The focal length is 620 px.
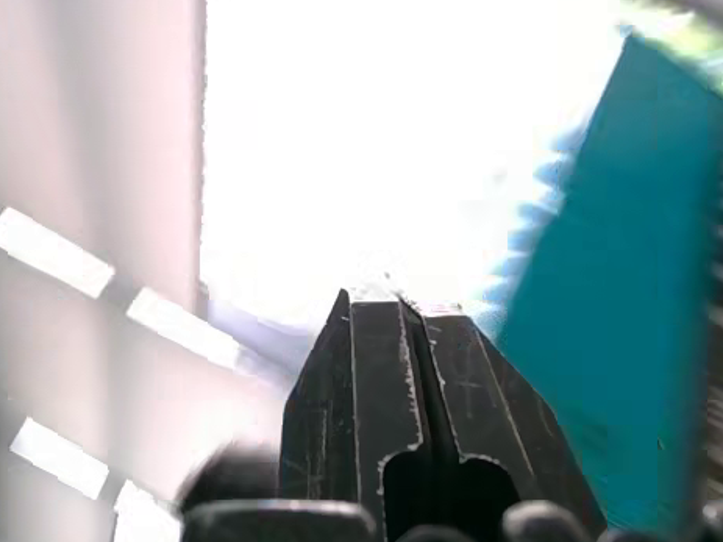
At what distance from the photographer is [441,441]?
0.066 metres

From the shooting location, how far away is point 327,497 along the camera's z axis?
0.202ft

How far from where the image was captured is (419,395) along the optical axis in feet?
0.229

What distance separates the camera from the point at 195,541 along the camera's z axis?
5.4 cm

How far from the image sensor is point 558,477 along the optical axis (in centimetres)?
6.4

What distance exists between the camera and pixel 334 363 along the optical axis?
0.249 feet

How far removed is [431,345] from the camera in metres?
0.076

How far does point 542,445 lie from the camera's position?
0.218 feet
